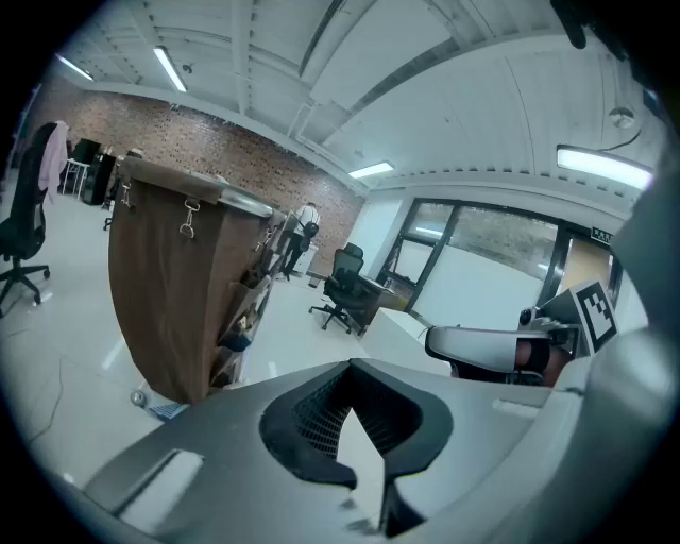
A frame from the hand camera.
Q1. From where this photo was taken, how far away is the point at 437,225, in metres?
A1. ~2.603 metres.

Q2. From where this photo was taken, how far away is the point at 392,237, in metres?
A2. ~3.154 metres.

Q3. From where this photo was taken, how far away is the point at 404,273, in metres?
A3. ~2.947 metres.

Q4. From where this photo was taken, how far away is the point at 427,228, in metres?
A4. ~2.744 metres.

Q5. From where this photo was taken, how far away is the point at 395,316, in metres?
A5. ~1.944 metres.

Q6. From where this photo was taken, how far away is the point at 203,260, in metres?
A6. ~0.225 metres.

